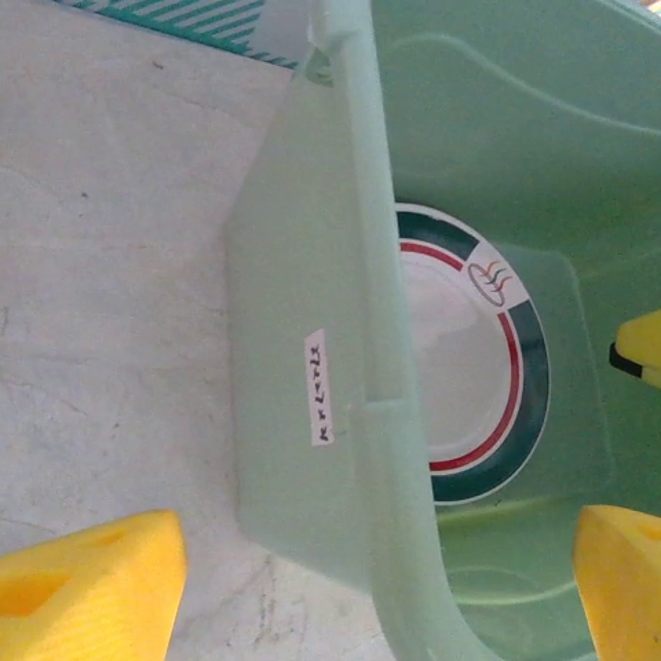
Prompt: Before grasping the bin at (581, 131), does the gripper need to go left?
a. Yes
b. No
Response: b

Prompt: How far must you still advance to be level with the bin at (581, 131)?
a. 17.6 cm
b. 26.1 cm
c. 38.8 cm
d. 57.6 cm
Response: b

